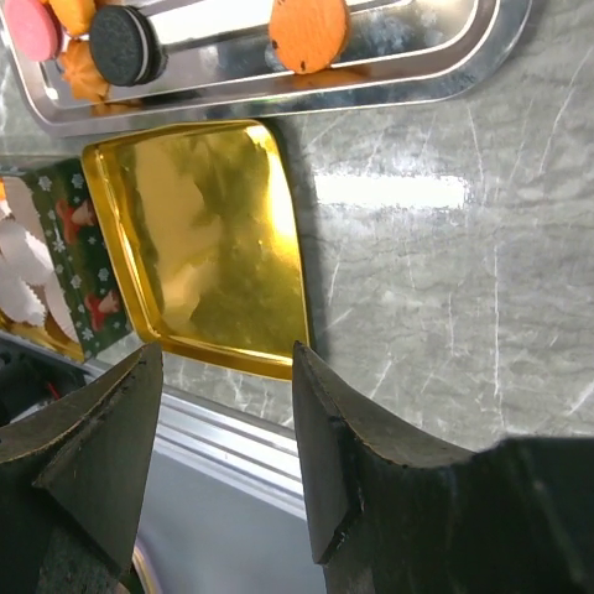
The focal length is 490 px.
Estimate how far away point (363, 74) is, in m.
0.23
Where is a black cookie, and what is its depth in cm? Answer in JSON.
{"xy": [124, 48], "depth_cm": 29.4}
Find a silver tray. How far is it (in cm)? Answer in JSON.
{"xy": [415, 50], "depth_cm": 21.5}
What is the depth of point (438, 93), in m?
0.21
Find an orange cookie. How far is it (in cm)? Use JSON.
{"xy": [308, 30], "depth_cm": 23.1}
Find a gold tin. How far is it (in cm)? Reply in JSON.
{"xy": [192, 201], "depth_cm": 33.7}
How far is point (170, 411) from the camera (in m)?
0.48
